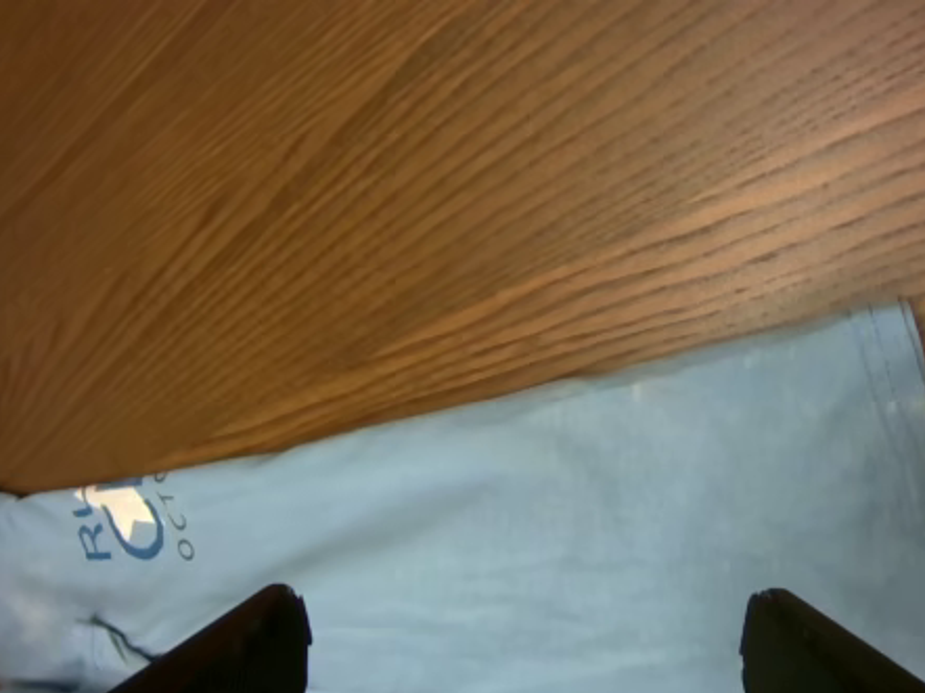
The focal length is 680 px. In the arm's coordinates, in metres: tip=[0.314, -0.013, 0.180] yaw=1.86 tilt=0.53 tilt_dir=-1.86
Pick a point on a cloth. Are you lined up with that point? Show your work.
Cloth: at (526, 543)
Going straight down, the gripper lands at: (740, 400)
Gap right in the picture: about -0.092 m
Gap up in the picture: about -0.074 m
Picture right, in the arm's axes = (cos(yaw), sin(yaw)) = (cos(1.86), sin(1.86)) = (-0.285, 0.958)
Picture up, in the arm's axes = (-sin(yaw), cos(yaw)) = (-0.958, -0.285)
Move = gap right * picture right + gap up * picture up = -0.092 * (-0.285, 0.958) + (-0.074) * (-0.958, -0.285) = (0.097, -0.067) m
Goal = tip + move = (0.314, -0.013) + (0.097, -0.067) = (0.411, -0.080) m
Distance to move = sqrt(0.097^2 + (-0.067)^2) = 0.118 m
Lined up (within 0.02 m)? 0.118 >= 0.02, so no
